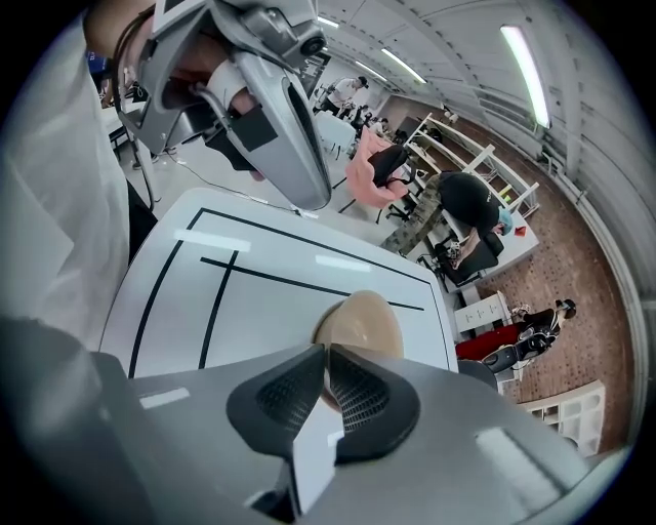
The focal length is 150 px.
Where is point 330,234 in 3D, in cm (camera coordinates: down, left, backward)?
(-5.5, -0.5, -27.3)

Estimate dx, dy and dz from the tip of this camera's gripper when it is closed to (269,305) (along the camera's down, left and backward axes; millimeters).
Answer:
(-7, 60, -62)

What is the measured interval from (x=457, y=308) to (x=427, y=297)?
101.89 inches

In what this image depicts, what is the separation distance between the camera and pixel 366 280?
10.15 inches

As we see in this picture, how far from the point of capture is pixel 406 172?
9.077 ft

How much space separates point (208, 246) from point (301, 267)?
12.5 cm

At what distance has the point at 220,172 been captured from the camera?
123.6cm

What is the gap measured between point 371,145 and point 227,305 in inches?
76.99

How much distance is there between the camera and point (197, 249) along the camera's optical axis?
0.156 metres

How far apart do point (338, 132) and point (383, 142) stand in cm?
101.4

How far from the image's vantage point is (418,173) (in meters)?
2.656

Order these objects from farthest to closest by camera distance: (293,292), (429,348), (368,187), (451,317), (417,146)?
(417,146)
(451,317)
(368,187)
(429,348)
(293,292)

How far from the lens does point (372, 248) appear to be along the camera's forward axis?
309 millimetres

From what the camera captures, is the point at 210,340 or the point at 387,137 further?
the point at 387,137

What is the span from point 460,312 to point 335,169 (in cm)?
290.5

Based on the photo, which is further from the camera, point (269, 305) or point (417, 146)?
point (417, 146)

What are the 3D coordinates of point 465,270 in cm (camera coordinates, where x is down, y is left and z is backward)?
(6.0, -169.7, -153.5)

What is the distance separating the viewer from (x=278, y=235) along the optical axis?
0.221 m

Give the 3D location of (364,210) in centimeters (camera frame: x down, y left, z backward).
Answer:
(-74.6, -49.9, -201.9)

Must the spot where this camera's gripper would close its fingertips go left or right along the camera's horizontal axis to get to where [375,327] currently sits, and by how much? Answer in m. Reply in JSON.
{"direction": "right", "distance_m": 0.056}

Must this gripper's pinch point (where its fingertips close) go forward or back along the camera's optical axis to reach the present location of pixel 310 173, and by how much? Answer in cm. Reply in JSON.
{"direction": "back", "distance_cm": 2.3}

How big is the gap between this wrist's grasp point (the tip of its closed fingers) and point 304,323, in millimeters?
75

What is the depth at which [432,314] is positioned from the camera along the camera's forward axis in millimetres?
301

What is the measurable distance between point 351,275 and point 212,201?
0.247 metres

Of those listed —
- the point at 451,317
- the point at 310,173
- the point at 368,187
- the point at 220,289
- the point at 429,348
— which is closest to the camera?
the point at 310,173

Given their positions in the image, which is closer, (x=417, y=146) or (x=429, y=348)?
(x=429, y=348)

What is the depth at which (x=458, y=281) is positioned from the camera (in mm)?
1407
